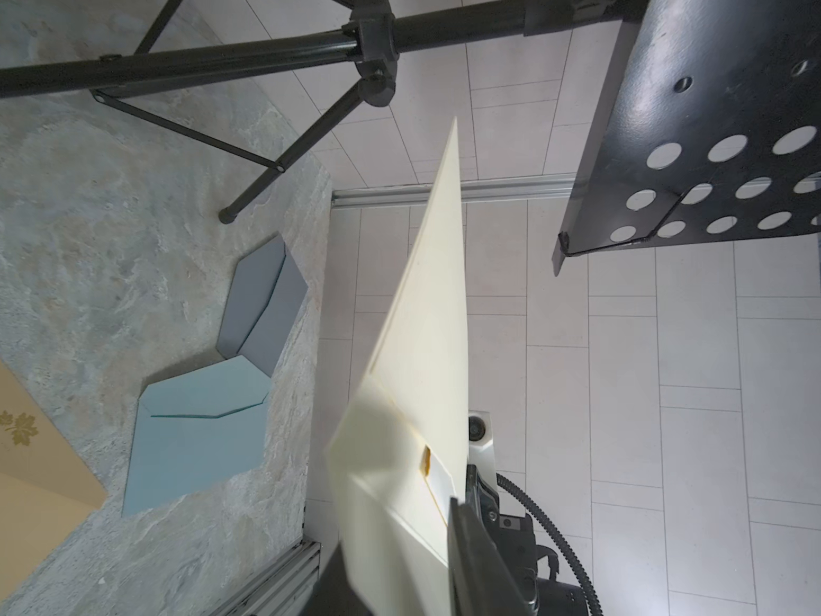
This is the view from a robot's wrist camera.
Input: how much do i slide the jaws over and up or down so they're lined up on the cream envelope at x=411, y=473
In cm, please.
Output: 0.1cm left, 0.8cm up
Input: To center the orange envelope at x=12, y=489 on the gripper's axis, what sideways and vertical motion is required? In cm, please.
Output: 31.4cm left, 14.9cm down
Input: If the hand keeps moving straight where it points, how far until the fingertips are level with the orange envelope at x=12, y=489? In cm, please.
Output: approx. 12.6cm
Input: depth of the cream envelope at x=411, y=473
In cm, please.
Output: approx. 9.7cm
